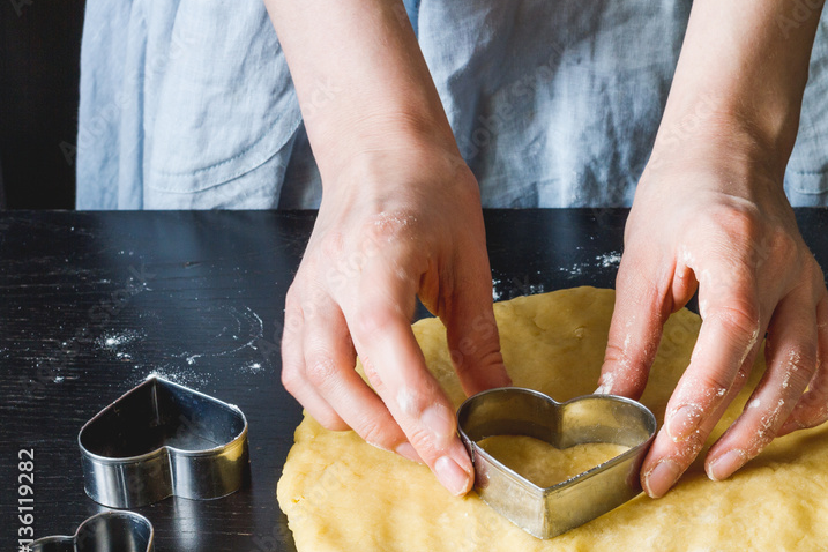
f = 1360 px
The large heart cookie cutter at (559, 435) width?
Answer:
about 0.069 m
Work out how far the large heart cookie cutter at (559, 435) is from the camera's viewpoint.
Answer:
about 0.569 m
